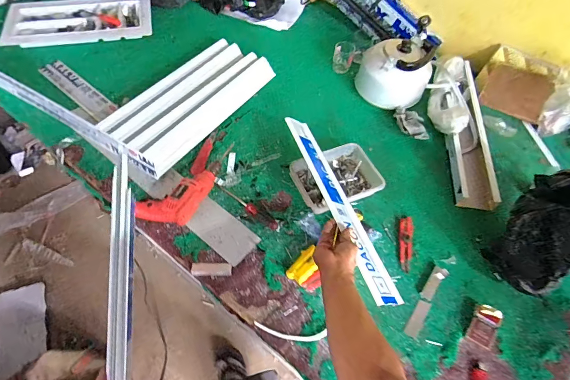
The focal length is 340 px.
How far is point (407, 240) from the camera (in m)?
0.889
